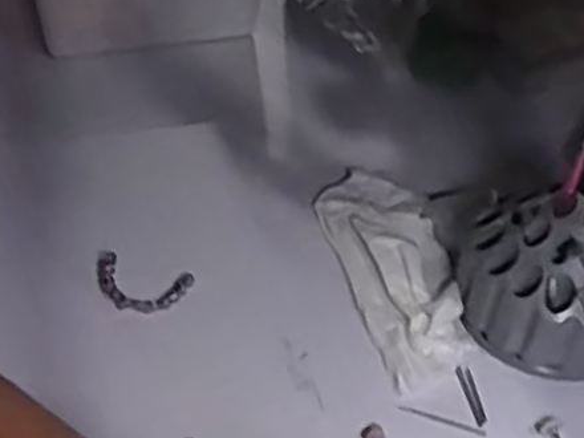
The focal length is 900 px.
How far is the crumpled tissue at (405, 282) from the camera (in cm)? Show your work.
Endpoints: (353, 169), (446, 376)
Actual size ≈ 13.0 cm
Size in the image = √((446 − 353)² + (376 − 169)²) = 227 px
Depth = focal length × actual size / size in the image = 900 × 13.0 / 227 = 51.5 cm
